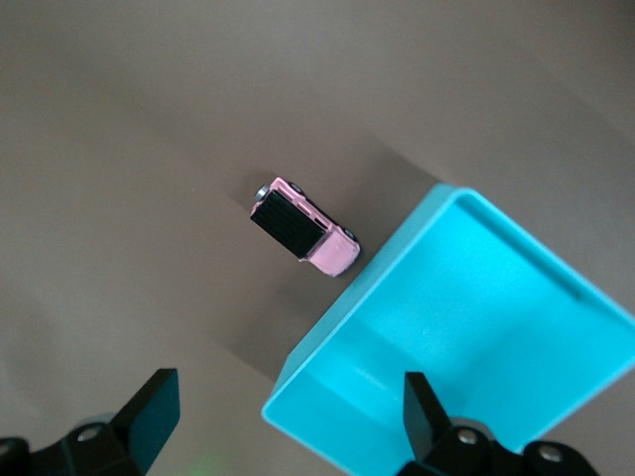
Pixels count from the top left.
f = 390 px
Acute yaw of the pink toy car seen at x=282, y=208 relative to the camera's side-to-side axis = 40°
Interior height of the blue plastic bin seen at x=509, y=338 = 3.9 inches
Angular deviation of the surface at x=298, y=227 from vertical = 88°
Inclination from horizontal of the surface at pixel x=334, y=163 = 0°
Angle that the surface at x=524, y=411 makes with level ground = 85°
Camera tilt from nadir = 18°
